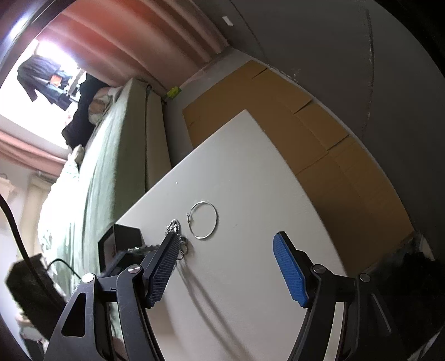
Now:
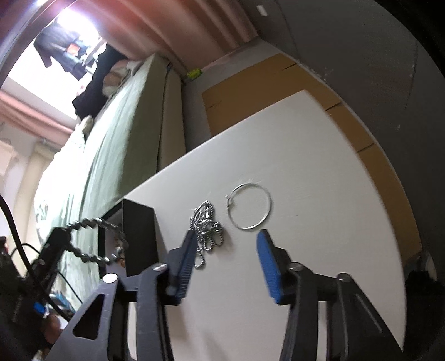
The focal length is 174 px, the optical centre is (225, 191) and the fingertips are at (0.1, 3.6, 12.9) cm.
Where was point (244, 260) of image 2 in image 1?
[205, 264]
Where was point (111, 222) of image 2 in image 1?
[107, 244]
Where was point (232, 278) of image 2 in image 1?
[198, 280]
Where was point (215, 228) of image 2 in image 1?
[181, 240]
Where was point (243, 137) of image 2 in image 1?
[200, 160]
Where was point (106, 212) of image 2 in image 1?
[102, 236]
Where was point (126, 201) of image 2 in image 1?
[116, 226]
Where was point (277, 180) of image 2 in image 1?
[222, 196]
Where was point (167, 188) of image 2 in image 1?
[147, 211]
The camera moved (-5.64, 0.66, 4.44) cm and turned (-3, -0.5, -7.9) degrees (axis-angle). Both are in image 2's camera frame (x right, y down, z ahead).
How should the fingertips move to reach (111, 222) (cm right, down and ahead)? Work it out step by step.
Match in image 1: (107, 244)
Lens distortion: too large to triangulate
Depth by eye ~ 25.7 cm
Right of the camera ~ -20.2 cm
Down from the camera ~ 5.4 cm
Offset = (right, down, depth) - fingertips = (-20.2, 5.4, 25.7) - (0.1, 3.6, 12.9) = (-20.3, 1.8, 12.8) cm
Between the fingers? no
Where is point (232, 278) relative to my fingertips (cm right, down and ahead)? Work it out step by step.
Match in image 1: (198, 280)
Lens distortion: too large to triangulate
Depth by eye ~ 16.5 cm
Right of the camera ~ 0.7 cm
Down from the camera ~ 9.1 cm
Offset = (right, down, depth) - fingertips = (0.7, 9.1, 16.5) - (0.1, 3.6, 12.9) = (0.6, 5.5, 3.6) cm
Between the fingers? no
